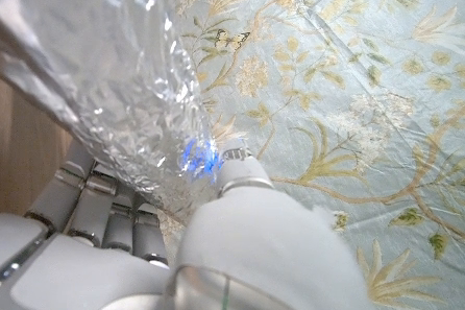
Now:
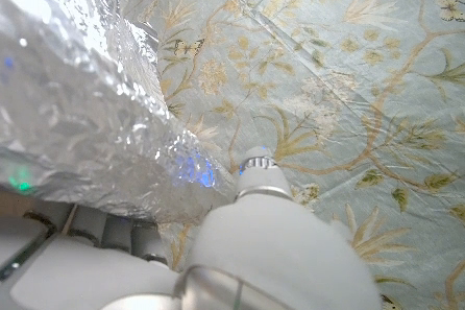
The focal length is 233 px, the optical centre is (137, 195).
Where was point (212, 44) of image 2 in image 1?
[257, 40]
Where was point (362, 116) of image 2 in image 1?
[414, 147]
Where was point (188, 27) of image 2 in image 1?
[233, 17]
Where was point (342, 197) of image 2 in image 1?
[371, 232]
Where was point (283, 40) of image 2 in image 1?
[337, 48]
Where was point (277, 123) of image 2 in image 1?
[315, 139]
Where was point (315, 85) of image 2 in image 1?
[366, 103]
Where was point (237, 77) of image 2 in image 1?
[278, 82]
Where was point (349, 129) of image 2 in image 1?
[396, 160]
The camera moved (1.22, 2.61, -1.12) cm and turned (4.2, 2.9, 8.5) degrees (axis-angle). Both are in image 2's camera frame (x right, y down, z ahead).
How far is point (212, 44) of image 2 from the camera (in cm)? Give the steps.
Match in image 1: (257, 40)
Lens distortion: small, but non-square pixels can throw off triangulation
Depth by eye ~ 60.1 cm
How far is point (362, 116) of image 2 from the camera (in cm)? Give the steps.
Match in image 1: (414, 147)
Lens distortion: small, but non-square pixels can throw off triangulation
Depth by eye ~ 45.0 cm
